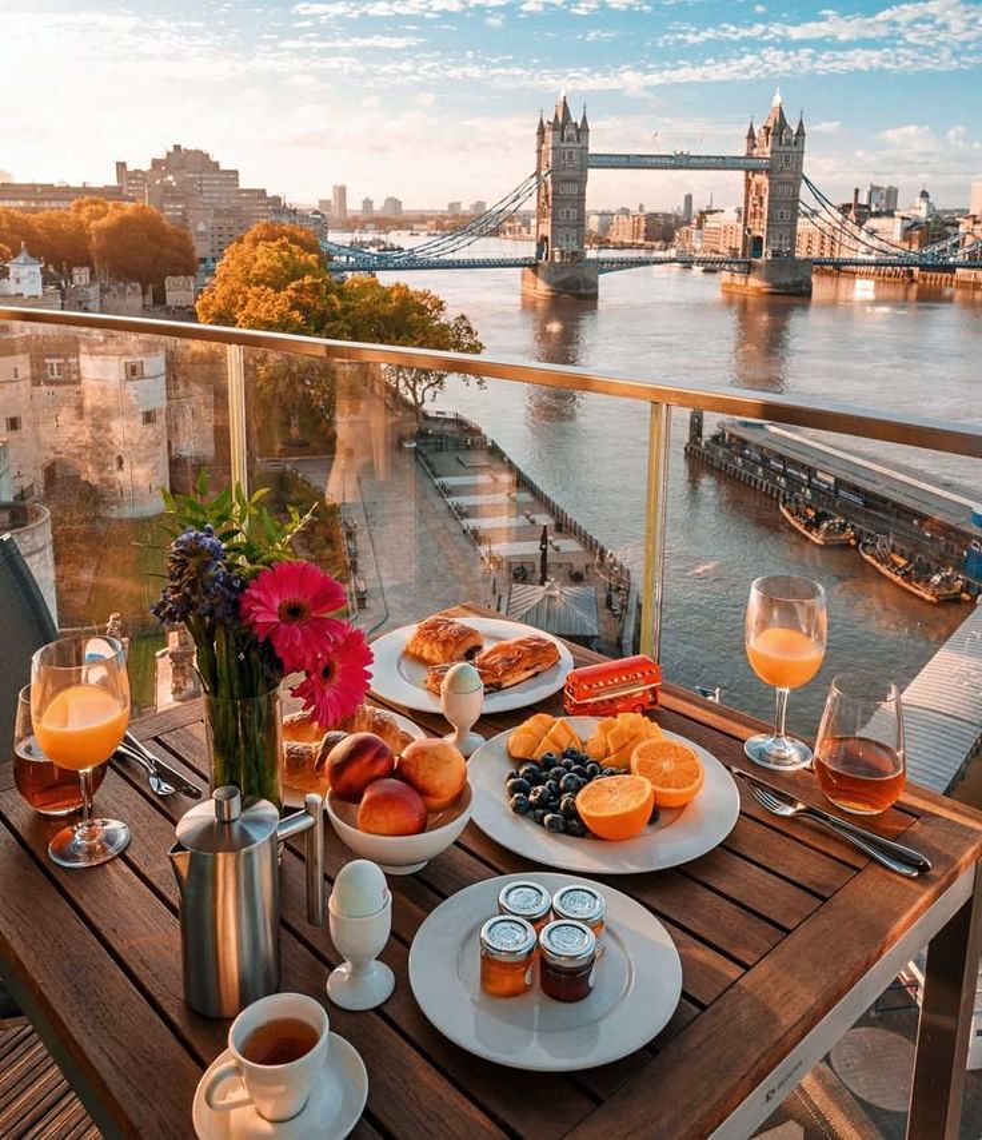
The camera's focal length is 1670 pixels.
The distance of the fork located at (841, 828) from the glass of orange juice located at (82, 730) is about 0.7 metres.
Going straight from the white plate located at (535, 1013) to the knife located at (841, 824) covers 0.4 metres.
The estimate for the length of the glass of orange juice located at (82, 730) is 0.2 metres.
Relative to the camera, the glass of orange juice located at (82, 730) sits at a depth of 1.4 metres.
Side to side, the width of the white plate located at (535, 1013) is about 0.2 metres.
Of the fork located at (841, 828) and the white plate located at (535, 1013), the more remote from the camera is the fork.
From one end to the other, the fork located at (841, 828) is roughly 0.2 metres.
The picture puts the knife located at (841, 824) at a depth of 1.5 metres.
